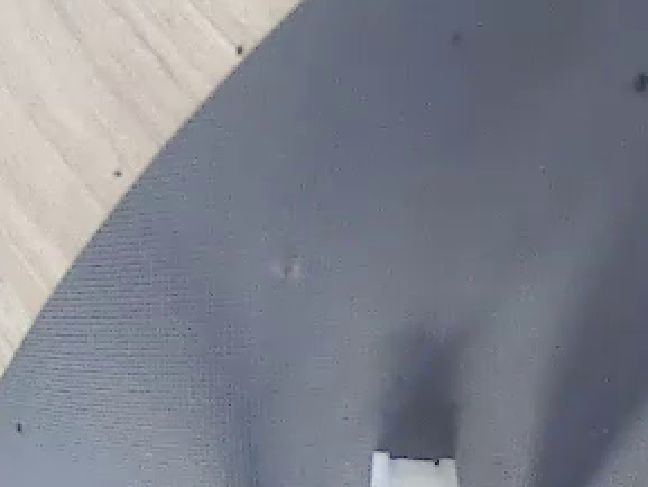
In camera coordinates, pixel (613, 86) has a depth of 0.078 m.
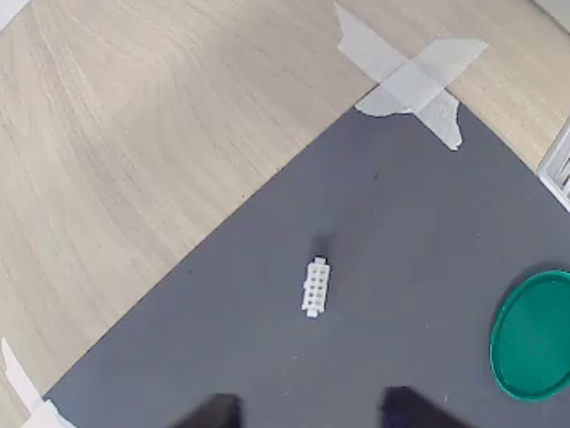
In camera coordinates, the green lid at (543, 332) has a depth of 0.224 m.
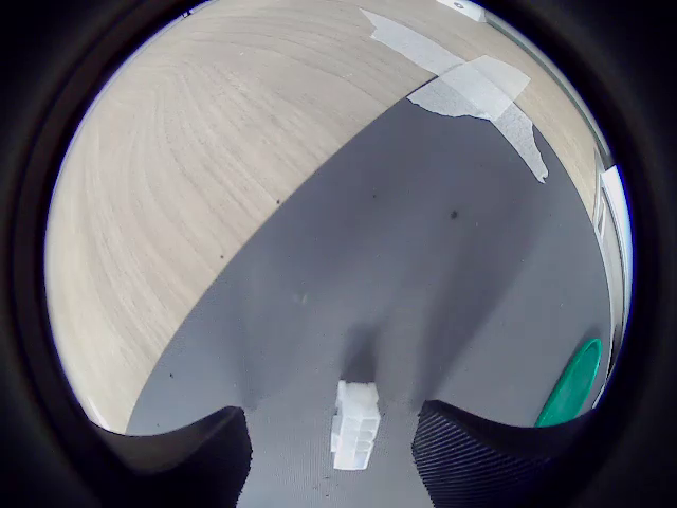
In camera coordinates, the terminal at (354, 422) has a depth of 0.067 m.
